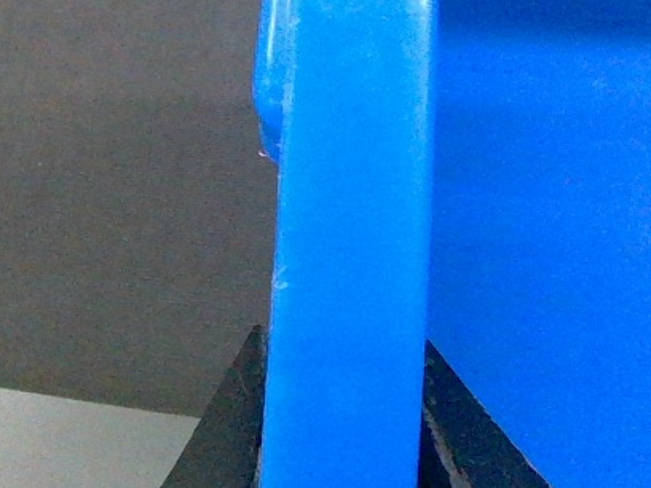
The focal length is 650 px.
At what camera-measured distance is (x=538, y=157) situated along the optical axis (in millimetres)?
244

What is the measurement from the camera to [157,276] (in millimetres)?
382

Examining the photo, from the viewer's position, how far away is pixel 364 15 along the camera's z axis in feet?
0.222

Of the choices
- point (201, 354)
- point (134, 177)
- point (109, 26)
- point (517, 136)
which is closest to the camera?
point (517, 136)

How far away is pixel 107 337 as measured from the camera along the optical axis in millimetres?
368

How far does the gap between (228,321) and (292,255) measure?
0.312 metres

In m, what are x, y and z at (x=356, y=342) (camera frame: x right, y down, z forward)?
(0.003, 0.010, 0.068)

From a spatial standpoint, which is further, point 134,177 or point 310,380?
point 134,177

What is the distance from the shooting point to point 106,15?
0.470m

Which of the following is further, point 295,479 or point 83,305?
point 83,305

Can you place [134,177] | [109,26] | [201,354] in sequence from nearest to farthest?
[201,354], [134,177], [109,26]

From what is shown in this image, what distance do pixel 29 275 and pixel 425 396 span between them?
0.363 m

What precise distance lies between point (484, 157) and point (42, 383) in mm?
266

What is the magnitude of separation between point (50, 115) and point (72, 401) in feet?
0.671

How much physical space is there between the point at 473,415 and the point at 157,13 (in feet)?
1.496

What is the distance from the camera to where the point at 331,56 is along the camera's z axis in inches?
2.65

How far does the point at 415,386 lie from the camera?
0.231ft

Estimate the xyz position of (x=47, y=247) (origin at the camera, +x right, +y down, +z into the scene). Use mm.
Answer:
(-175, 3, 394)

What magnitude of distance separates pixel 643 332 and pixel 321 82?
7.87 inches

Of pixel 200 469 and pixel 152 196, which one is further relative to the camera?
pixel 152 196

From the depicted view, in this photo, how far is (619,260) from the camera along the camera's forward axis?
0.234m

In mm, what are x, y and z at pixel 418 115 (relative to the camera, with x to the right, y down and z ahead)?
(10, -13, 67)

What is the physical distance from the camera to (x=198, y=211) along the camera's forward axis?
39.7cm
